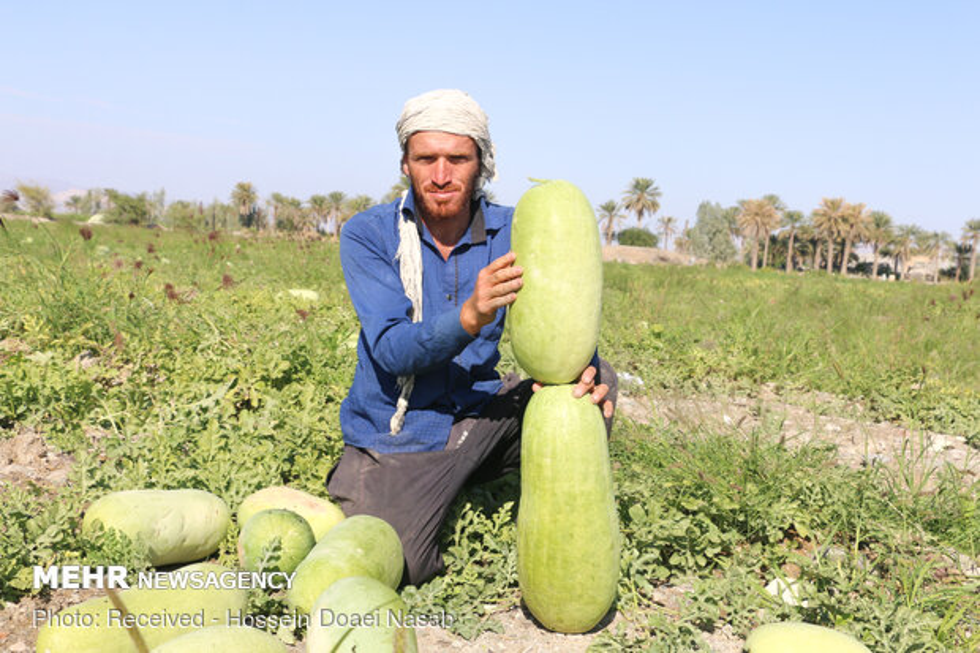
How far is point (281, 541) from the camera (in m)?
2.668
